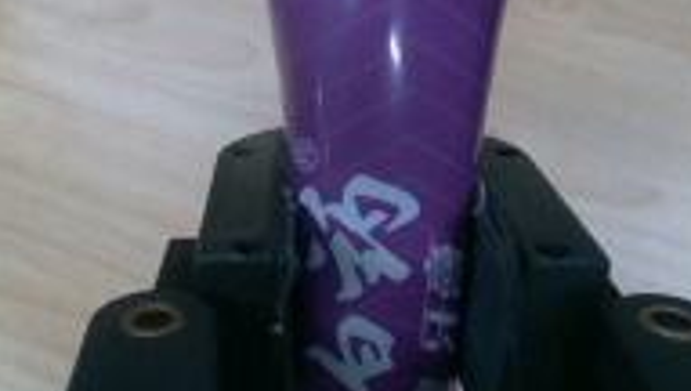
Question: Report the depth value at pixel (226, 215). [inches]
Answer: 3.2

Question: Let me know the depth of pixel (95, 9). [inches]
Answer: 10.5

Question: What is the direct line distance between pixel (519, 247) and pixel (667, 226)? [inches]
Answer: 7.2

